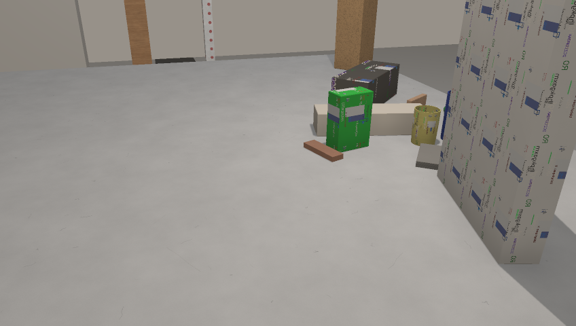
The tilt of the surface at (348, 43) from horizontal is 90 degrees.
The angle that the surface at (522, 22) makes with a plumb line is 0 degrees.
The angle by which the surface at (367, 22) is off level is 90 degrees.
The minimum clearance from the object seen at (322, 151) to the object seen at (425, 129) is 13 cm.
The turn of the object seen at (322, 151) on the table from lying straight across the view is 54 degrees.
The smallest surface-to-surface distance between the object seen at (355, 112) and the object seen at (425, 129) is 7 cm.
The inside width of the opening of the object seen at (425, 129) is 4 cm.
